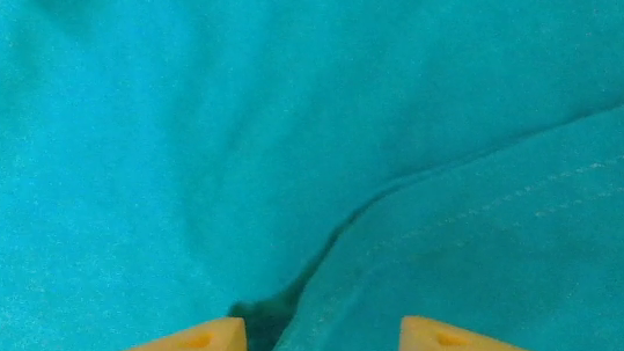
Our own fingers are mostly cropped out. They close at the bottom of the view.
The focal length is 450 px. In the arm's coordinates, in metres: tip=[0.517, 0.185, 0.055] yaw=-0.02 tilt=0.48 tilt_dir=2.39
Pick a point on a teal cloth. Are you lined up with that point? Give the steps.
Teal cloth: at (236, 102)
Where the gripper would land: (356, 293)
Gap right in the picture ≈ -0.032 m
Gap up in the picture ≈ 0.048 m
Picture right, in the arm's axes = (cos(yaw), sin(yaw)) = (cos(-0.02), sin(-0.02)) = (1.000, -0.020)
Picture up, in the arm's axes = (-sin(yaw), cos(yaw)) = (0.020, 1.000)
Move = gap right × picture right + gap up × picture up = -0.032 × (1.000, -0.020) + 0.048 × (0.020, 1.000) = (-0.031, 0.049) m
New position = tip + move = (0.517, 0.185) + (-0.031, 0.049) = (0.486, 0.234) m
Distance to move = √((-0.031)² + 0.049²) = 0.058 m
Lined up (within 0.02 m)? 0.058 ≥ 0.02, so no
